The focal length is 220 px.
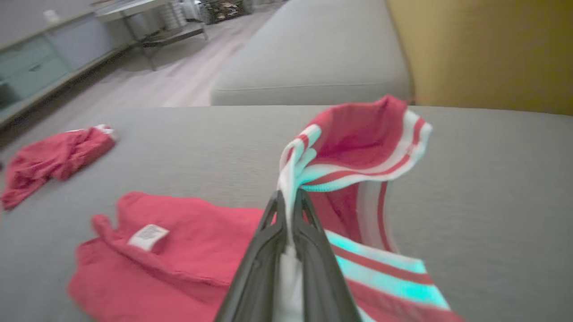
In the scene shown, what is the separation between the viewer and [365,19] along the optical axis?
77.5 cm

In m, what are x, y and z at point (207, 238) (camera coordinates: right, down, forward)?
(-0.088, 0.066, 0.242)

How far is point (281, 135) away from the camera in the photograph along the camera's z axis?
35.8 cm

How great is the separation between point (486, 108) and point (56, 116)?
2.54m

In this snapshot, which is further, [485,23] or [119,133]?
[119,133]

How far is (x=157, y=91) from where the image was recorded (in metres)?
1.58

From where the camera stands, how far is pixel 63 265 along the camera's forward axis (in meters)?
0.27

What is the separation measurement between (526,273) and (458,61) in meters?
0.40

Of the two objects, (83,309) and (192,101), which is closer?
(83,309)

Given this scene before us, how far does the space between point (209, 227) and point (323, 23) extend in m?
0.84

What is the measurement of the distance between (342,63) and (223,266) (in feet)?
1.84

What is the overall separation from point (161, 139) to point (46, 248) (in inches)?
9.23

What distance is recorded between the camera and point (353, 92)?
542 mm

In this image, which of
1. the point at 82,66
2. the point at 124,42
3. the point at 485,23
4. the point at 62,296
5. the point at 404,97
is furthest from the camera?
the point at 124,42

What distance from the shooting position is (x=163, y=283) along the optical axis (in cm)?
21.8

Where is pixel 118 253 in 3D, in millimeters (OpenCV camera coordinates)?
(-189, 83, 242)

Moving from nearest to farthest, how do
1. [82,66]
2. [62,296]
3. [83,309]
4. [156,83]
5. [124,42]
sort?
[83,309] < [62,296] < [156,83] < [82,66] < [124,42]

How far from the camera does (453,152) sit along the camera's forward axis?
0.28 m

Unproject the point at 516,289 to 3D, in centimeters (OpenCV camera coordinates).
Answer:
(19.5, 9.3, 17.5)

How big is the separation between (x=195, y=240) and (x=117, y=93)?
6.771ft

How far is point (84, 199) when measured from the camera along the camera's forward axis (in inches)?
13.38

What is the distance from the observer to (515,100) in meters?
0.42

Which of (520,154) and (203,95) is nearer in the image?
(520,154)
